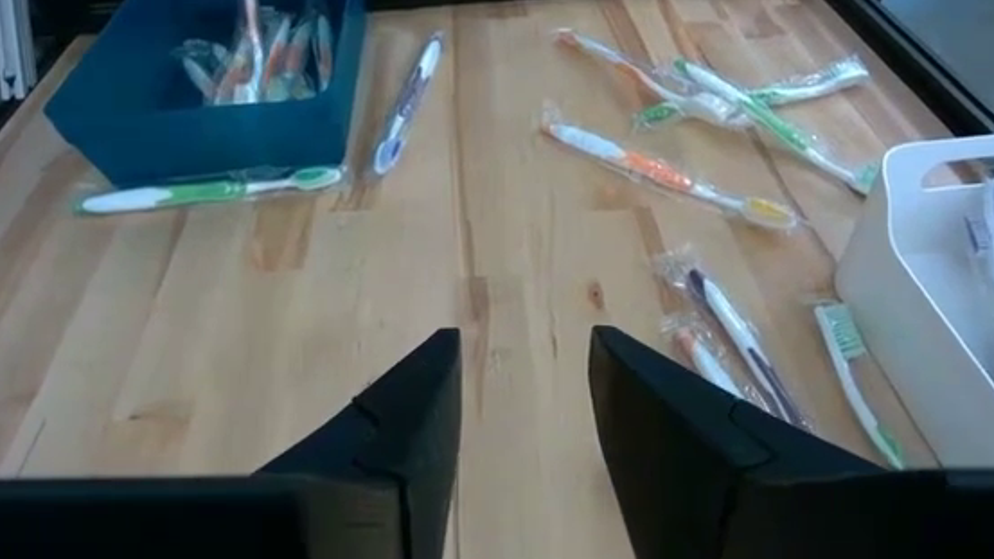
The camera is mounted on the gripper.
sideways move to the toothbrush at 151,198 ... left 23.5cm
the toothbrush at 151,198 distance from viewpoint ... 39.5cm
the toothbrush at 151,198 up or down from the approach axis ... down
